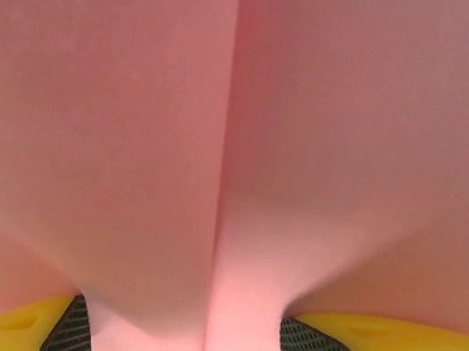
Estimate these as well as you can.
Give me the side offset to the pink paper sheet at x=393, y=56, measured from the fingertips. Give it in inches. No need to be exact. Answer: Right: 1 in.
